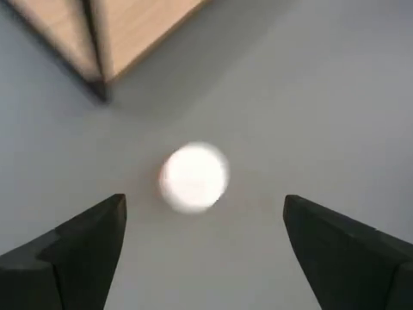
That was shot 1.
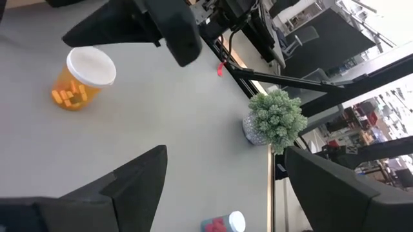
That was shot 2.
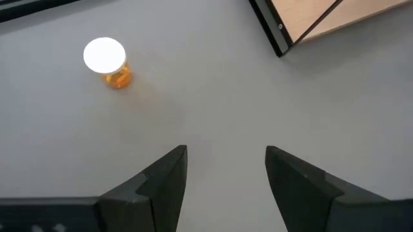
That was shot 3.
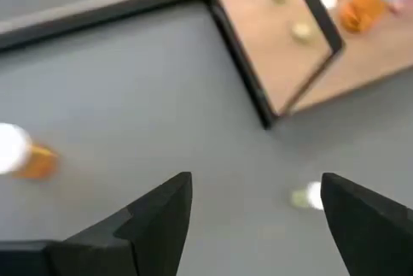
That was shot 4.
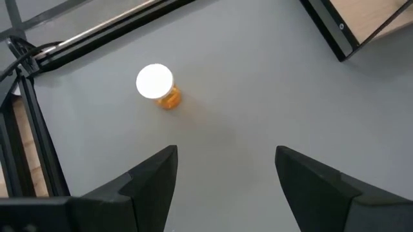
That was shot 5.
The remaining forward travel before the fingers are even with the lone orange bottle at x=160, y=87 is 15 centimeters.
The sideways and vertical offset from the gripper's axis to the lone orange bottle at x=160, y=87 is 7 centimeters left and 0 centimeters up.
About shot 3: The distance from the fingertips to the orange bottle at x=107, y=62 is 20 centimeters.
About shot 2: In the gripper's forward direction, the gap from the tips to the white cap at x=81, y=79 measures 9 centimeters.
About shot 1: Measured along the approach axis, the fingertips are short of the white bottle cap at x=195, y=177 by 8 centimeters.
